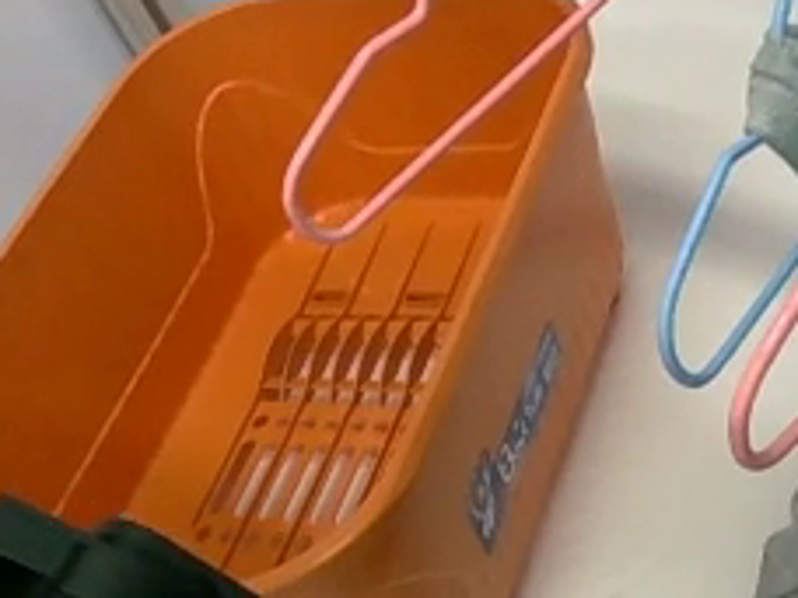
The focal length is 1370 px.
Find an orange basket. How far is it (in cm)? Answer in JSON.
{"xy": [334, 417], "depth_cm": 74.9}
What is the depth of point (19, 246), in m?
0.674
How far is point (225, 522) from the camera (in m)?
0.726
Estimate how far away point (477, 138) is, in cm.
78.4
